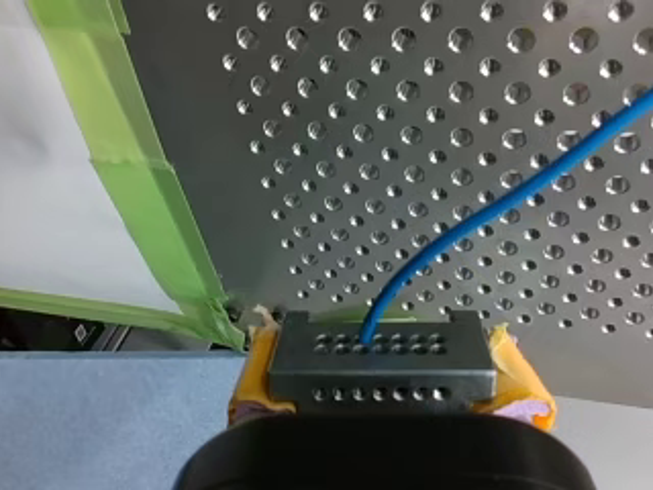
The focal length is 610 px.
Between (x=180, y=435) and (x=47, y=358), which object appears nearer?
(x=47, y=358)

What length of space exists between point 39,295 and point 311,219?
0.239 metres

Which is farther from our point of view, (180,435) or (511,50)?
(180,435)

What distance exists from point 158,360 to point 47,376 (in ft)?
0.266

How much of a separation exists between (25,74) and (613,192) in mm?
259

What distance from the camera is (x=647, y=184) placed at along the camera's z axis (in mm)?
234

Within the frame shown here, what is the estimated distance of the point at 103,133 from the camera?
11.84 inches

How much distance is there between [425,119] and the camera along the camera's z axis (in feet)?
0.793

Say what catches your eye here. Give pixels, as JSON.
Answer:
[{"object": "black block", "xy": [384, 354]}]

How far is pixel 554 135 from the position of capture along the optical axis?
0.230m

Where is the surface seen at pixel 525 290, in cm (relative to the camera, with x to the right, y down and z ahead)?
(9.9, 2.3, 30.0)

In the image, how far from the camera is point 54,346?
0.905 m

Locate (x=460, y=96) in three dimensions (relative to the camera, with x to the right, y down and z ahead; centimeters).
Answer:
(5.1, -5.6, 23.2)

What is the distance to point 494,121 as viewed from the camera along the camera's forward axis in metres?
0.234

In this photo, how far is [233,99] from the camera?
26.2 cm

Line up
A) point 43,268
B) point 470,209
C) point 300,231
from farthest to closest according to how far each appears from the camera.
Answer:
point 43,268, point 300,231, point 470,209

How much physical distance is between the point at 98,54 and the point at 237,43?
0.065m

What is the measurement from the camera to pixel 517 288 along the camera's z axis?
0.296 m
